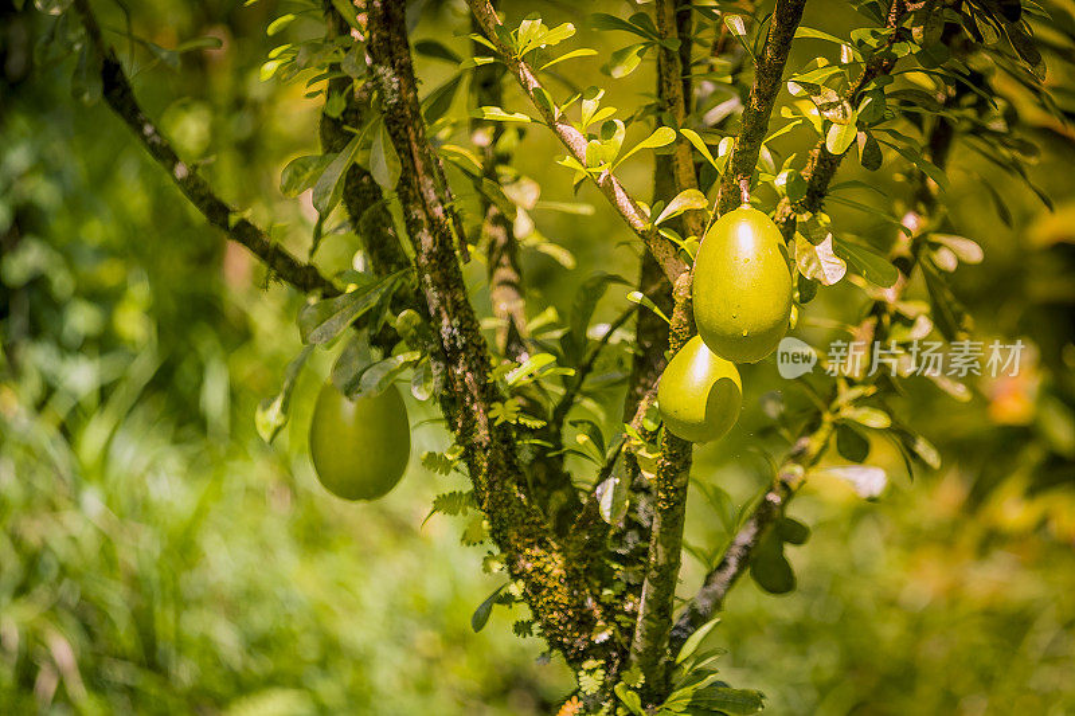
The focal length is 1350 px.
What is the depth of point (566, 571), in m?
1.12
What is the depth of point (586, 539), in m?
1.16
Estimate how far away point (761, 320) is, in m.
0.93
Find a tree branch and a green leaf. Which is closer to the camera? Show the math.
Tree branch: at (821, 434), depth ~ 128.2 cm
Green leaf: at (341, 310), depth ~ 111.7 cm
Depths: 111.7 < 128.2
Closer: green leaf
